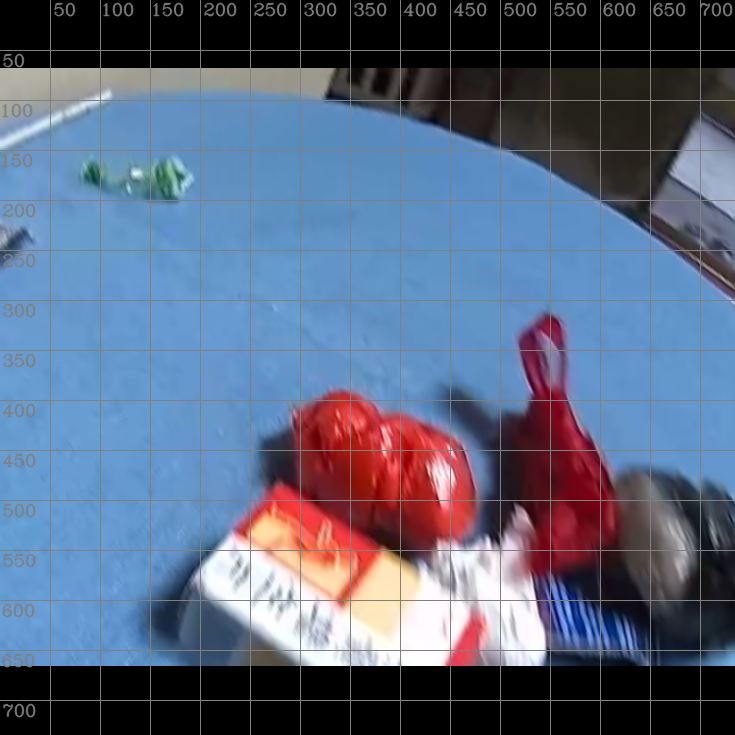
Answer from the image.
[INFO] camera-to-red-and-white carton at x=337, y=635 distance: 16.7cm
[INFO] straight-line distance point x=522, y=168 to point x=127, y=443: 52.8cm
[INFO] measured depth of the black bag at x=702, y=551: 20.3cm
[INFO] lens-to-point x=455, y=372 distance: 34.7cm
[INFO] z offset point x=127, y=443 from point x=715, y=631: 4.2cm
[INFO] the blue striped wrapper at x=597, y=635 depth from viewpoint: 22.3cm
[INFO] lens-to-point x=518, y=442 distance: 29.4cm
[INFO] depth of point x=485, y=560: 21.0cm
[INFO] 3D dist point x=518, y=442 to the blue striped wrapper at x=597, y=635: 9.9cm
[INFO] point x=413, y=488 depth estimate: 23.2cm
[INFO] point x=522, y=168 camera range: 64.1cm
